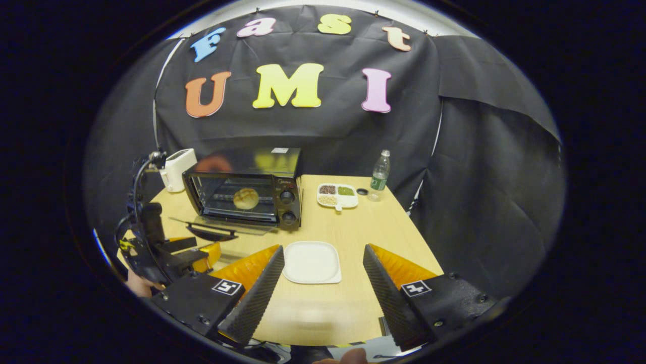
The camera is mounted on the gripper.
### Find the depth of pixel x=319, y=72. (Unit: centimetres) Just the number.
64.1

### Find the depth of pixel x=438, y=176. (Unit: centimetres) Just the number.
82.1

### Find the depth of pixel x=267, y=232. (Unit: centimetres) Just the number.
43.4

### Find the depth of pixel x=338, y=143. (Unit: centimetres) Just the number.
82.7

